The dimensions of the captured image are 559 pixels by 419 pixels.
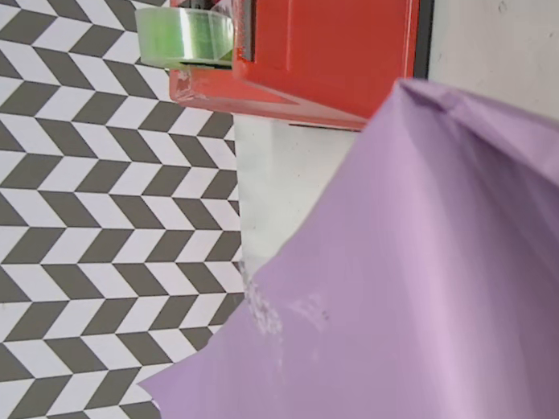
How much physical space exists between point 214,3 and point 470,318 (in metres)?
0.225

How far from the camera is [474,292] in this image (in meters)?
0.074

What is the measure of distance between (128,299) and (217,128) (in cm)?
15.6

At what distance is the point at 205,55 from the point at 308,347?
176mm

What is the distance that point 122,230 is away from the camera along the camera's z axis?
530mm

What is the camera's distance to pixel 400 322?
0.083 metres

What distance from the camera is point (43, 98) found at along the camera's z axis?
0.535m

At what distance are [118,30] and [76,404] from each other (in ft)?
0.937

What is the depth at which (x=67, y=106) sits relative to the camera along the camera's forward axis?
0.539m

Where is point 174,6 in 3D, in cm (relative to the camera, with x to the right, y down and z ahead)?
(-4.1, -8.8, 30.1)

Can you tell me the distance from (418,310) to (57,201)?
1.567ft

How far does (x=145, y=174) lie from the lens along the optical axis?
0.542m

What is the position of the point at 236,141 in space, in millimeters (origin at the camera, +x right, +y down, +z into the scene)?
(-27, -52, 513)

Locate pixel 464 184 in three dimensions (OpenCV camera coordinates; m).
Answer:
(0.027, -0.004, 0.077)

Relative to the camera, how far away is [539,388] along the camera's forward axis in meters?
0.070

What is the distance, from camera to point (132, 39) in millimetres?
559

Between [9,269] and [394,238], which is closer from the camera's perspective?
[394,238]

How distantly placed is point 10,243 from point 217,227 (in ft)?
0.445

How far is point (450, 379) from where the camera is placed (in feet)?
0.242

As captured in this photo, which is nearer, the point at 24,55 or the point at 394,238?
the point at 394,238
